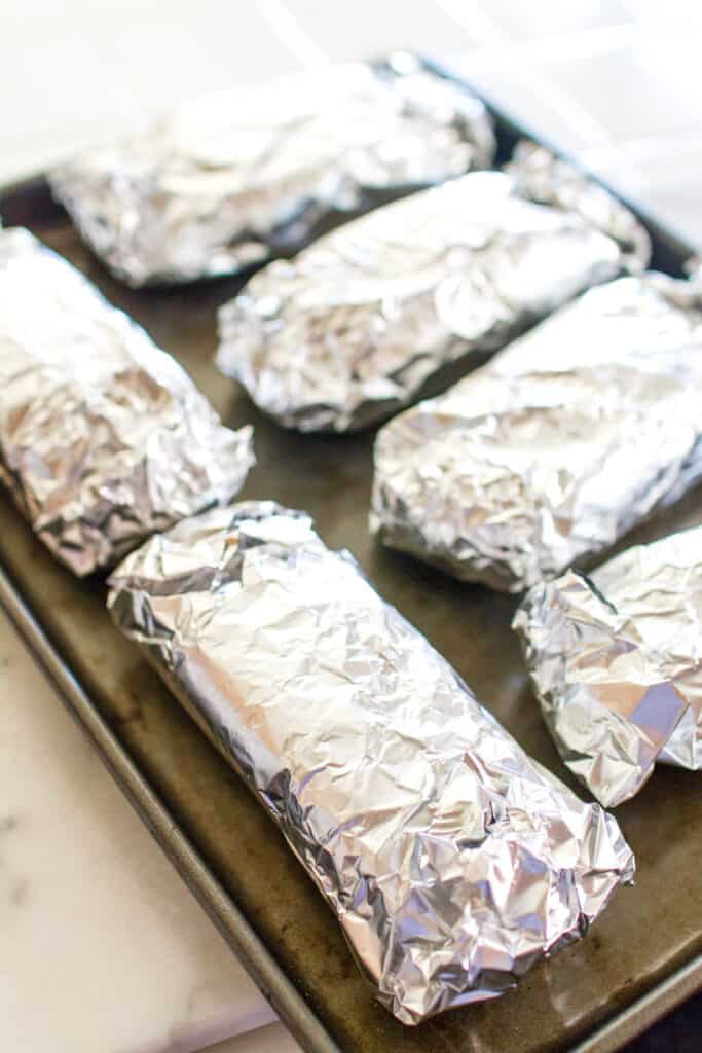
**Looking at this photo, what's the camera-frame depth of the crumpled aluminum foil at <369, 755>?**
0.429 m

